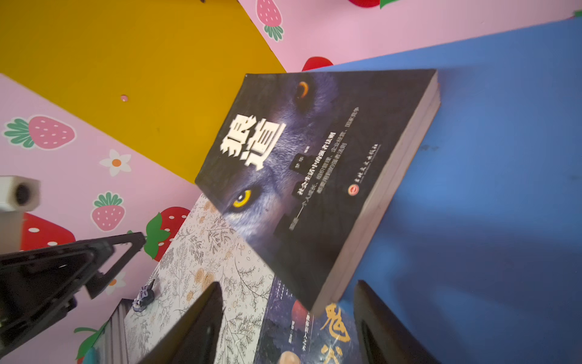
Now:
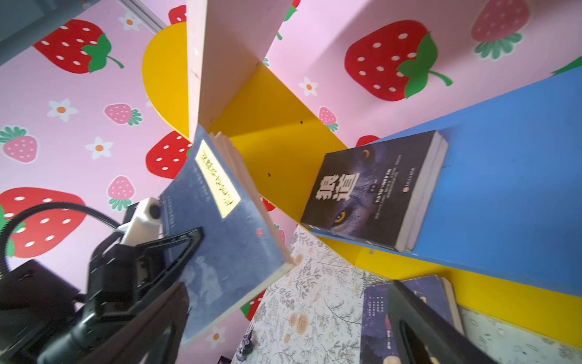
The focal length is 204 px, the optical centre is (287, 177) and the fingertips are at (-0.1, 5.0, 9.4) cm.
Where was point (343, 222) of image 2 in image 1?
[243, 211]
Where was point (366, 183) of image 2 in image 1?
[291, 149]
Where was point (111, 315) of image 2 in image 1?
out of view
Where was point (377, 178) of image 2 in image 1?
[310, 145]
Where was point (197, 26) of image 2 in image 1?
out of view
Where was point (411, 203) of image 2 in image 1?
[357, 224]
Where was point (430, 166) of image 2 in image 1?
[405, 147]
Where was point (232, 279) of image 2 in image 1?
out of view
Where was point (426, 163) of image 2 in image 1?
[402, 140]
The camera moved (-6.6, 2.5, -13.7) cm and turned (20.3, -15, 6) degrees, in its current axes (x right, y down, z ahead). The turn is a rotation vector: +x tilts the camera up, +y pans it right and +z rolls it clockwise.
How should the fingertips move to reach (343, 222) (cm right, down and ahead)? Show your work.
In image 1: (243, 211)
Lens distortion: small
With the camera's turn undone = (243, 211) rotated by (-20.3, 15, -6) degrees = (304, 294)
Disparity in y = 294 - 222 = 72 px
Pixels from centre = 294 - 177 = 117 px
Depth = (focal length * move down - pixels from centre * move ahead) / disparity = (204 * 2.5 - 117 * (-13.7)) / 72 = (510 - (-1602.9)) / 72 = 2112.9 / 72 = 29.3 cm
Right of the camera: about 8.0 cm
Down from the camera: about 6.0 cm
Offset = (right, down, depth) - fingertips = (8.0, 6.0, 29.3) - (-0.1, 5.0, 9.4) = (8.1, 1.0, 19.9) cm
Between the fingers? no
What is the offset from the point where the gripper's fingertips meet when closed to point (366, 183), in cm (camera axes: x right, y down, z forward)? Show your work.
In image 1: (291, 149)
Lens distortion: small
With the camera's turn undone = (291, 149) rotated by (-20.3, 15, -6) degrees = (348, 220)
Disparity in y = 220 - 183 = 37 px
Pixels from centre = 220 - 177 = 43 px
Depth = (focal length * move down - pixels from centre * move ahead) / disparity = (204 * 2.5 - 43 * (-13.7)) / 37 = (510 - (-589.1)) / 37 = 1099.1 / 37 = 29.7 cm
Right of the camera = (x - centre x) * depth / focal length = (366 - 287) * 29.7 / 204 = 11.5 cm
Down from the camera = (y - centre y) * depth / focal length = (183 - 177) * 29.7 / 204 = 0.9 cm
Offset = (right, down, depth) - fingertips = (11.5, 0.9, 29.7) - (-0.1, 5.0, 9.4) = (11.6, -4.1, 20.3) cm
Between the fingers? no
